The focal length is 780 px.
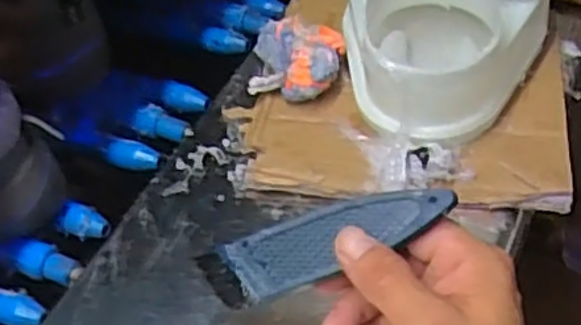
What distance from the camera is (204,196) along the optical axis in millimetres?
504

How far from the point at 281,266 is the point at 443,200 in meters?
0.085

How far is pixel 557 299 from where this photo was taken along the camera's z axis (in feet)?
3.746

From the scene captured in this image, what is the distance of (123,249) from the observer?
476mm

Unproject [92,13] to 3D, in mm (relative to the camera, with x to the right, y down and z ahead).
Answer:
(-147, -111, 577)

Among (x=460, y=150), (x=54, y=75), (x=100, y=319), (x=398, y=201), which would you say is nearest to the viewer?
(x=398, y=201)

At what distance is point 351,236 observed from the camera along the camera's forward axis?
366 millimetres

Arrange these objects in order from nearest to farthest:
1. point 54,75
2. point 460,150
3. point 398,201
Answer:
point 398,201 < point 460,150 < point 54,75

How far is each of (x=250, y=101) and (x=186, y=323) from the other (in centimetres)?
17.7

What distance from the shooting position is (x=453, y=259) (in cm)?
36.1

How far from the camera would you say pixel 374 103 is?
50.6 cm

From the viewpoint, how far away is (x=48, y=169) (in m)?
0.505

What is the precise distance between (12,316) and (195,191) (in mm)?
141

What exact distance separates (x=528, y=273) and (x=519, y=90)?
2.196ft

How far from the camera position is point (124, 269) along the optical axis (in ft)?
1.528

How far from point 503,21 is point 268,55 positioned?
0.161 meters

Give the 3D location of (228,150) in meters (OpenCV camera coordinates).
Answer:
(-0.042, -0.008, 0.529)

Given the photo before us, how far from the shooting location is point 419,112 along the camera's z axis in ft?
1.567

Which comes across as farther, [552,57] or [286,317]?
[552,57]

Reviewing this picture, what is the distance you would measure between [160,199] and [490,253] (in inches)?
9.12

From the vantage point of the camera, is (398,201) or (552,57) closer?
(398,201)

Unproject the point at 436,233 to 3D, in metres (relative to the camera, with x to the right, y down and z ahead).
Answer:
(0.070, 0.034, 0.371)

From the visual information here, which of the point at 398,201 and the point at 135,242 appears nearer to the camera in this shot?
the point at 398,201
